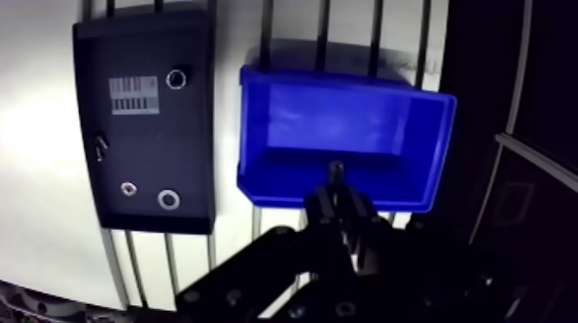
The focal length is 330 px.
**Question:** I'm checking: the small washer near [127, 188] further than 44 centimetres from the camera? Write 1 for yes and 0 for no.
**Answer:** 0

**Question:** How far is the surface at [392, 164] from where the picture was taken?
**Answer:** Roughly 31.8 centimetres

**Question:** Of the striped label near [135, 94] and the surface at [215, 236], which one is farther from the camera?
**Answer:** The surface at [215, 236]

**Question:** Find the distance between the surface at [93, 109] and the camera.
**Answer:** Roughly 28.6 centimetres

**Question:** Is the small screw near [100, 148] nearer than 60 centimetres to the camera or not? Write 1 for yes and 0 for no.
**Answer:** 1

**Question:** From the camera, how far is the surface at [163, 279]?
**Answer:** Roughly 37.9 centimetres

